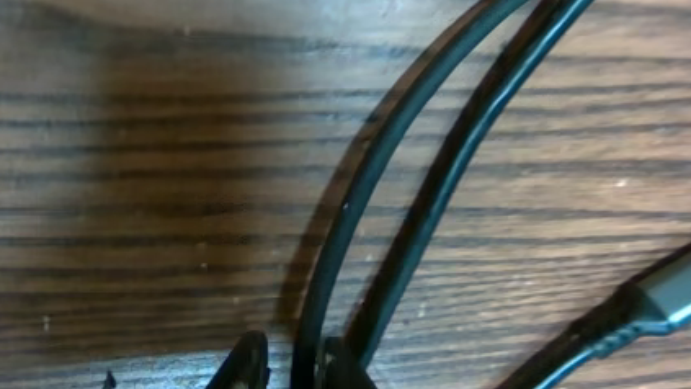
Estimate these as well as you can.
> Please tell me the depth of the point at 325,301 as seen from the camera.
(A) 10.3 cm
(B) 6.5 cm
A
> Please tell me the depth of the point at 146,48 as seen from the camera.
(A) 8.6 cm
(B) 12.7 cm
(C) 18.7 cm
A
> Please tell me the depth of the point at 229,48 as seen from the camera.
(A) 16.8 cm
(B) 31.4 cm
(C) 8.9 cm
C
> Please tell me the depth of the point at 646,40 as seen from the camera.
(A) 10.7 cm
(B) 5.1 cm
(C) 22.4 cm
A
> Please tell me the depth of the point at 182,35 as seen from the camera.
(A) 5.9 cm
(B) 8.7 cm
B
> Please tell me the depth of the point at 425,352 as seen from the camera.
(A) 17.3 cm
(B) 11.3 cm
B
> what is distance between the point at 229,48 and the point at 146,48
1.4 cm
